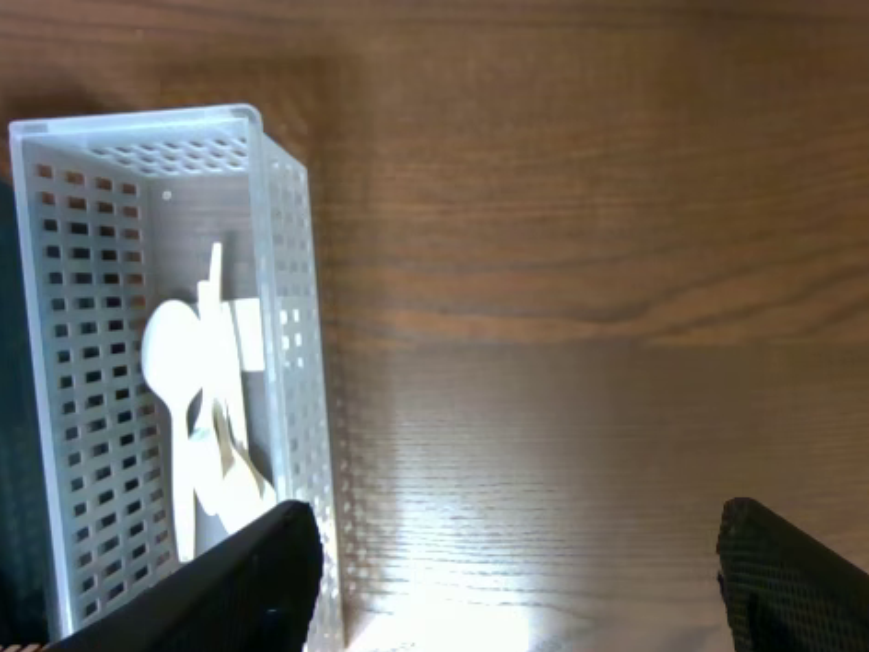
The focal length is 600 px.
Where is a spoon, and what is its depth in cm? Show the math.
Location: (172, 349)
Edge pixels: (173, 301), (173, 525)
Size in the image = 525 - 301 = 224 px
True size ≈ 14.6 cm
Depth = focal length * true size / size in the image = 600 * 14.6 / 224 = 39.1 cm
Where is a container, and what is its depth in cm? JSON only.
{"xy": [142, 185], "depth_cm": 36.5}
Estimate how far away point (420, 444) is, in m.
0.379
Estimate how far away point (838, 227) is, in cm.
35.8
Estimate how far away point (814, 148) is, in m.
0.356
